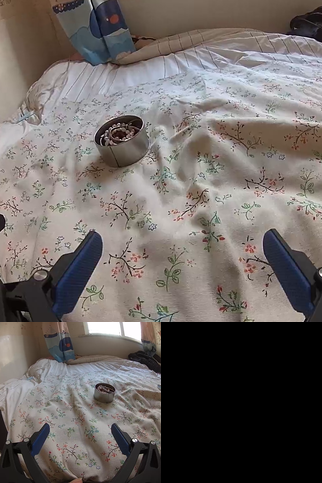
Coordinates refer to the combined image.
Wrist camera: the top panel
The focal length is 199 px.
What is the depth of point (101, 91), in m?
0.695
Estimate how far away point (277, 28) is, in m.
0.830
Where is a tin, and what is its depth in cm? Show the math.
Location: (122, 149)
Endpoints: (99, 152), (146, 129)
Size in the image = √((146 − 99)² + (152 − 129)²) = 52 px
True size ≈ 9.2 cm
Distance = focal length × true size ÷ size in the image = 199 × 9.2 ÷ 52 = 35.2 cm
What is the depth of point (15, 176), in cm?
37.1
